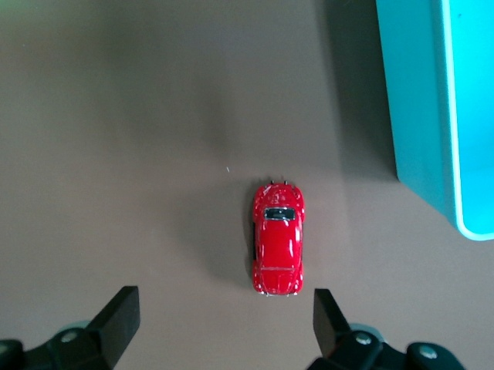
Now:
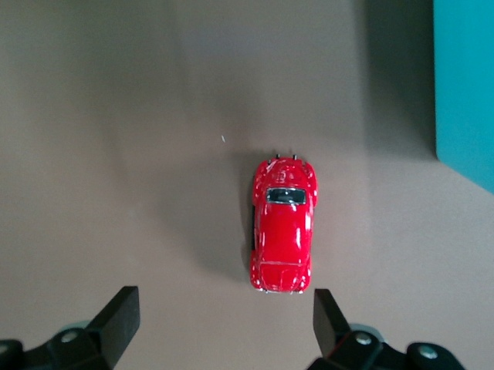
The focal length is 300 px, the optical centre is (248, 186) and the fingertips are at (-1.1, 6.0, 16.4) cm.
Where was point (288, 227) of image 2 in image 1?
[282, 239]
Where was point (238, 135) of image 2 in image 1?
[239, 166]
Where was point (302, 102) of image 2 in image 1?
[290, 139]
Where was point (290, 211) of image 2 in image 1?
[283, 226]
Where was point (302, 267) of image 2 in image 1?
[295, 272]
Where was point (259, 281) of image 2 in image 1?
[261, 285]
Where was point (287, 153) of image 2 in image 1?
[279, 179]
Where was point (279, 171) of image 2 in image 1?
[273, 194]
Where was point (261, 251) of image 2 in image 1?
[261, 260]
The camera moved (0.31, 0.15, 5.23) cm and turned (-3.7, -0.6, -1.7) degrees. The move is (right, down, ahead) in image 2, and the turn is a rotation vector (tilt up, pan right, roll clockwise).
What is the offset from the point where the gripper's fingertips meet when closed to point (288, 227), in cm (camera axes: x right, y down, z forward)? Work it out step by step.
Match in image 1: (282, 239)
Lens distortion: small
With the camera's turn undone = (282, 239) rotated by (3.7, 0.6, 1.7) degrees = (284, 220)
Parallax in y = 220 - 227 = -7 px, too small to triangulate
Estimated depth ≈ 20.0 cm
Right of the camera = (x - centre x) * depth / focal length = (288 - 248) * 20.0 / 300 = 2.7 cm
Down from the camera = (y - centre y) * depth / focal length = (227 - 186) * 20.0 / 300 = 2.7 cm
From the fingertips = (right, down, depth) - fingertips = (2.7, 2.7, 20.0) - (-1.1, 6.0, 16.4) = (3.8, -3.3, 3.6) cm
If I closed now, would that point be between the fingertips? no
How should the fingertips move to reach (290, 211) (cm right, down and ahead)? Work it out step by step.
Match in image 1: (283, 226)
Lens distortion: small
With the camera's turn undone = (283, 226) rotated by (3.7, 0.6, 1.7) degrees = (285, 208)
Parallax in x = 285 - 290 = -5 px, too small to triangulate
Estimated depth ≈ 19.7 cm
Right of the camera = (x - centre x) * depth / focal length = (290 - 248) * 19.7 / 300 = 2.8 cm
Down from the camera = (y - centre y) * depth / focal length = (211 - 186) * 19.7 / 300 = 1.6 cm
From the fingertips = (right, down, depth) - fingertips = (2.8, 1.6, 19.7) - (-1.1, 6.0, 16.4) = (3.9, -4.4, 3.3) cm
If I closed now, would that point be between the fingertips? no
